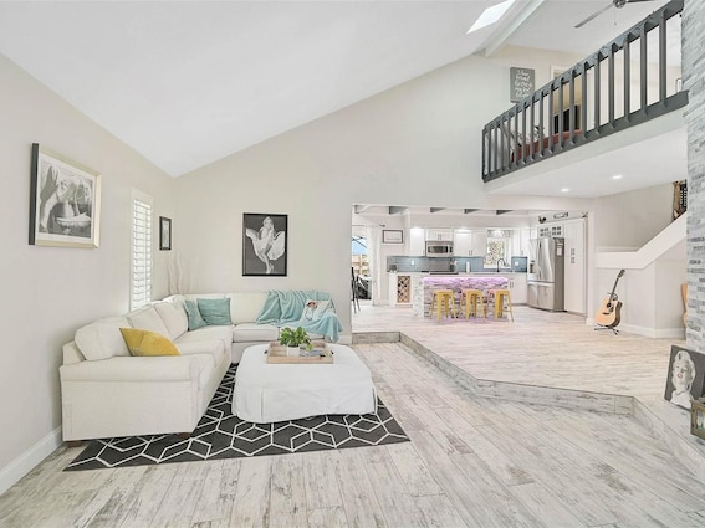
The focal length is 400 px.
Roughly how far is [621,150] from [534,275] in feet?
20.9

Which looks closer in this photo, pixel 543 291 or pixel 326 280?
pixel 326 280

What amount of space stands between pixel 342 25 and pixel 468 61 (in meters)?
3.99

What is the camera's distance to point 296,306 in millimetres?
5758

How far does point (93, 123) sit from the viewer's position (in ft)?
11.3

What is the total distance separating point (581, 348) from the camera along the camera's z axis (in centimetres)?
554

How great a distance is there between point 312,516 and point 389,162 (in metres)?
5.32

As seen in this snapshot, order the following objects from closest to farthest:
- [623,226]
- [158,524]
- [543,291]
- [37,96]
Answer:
[158,524] → [37,96] → [623,226] → [543,291]

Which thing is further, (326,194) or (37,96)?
(326,194)

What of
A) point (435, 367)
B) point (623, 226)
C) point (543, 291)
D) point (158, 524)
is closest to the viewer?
point (158, 524)

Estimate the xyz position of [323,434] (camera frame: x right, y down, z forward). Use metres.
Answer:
(-0.22, 1.34, 3.18)

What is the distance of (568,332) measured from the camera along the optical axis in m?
6.76

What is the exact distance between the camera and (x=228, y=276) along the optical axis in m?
6.14

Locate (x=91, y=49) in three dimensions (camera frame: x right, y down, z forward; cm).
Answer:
(-159, -131, 246)

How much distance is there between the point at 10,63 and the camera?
2414 millimetres

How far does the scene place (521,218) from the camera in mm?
10755

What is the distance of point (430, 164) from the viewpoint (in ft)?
21.8

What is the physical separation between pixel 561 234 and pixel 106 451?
9394 mm

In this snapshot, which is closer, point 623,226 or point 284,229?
point 284,229

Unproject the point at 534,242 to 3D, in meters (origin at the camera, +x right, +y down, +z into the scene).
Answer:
(4.50, -0.53, 10.05)

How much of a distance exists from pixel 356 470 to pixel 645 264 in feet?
20.2

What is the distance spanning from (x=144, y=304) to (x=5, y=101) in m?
2.74

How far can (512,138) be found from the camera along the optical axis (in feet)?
21.6
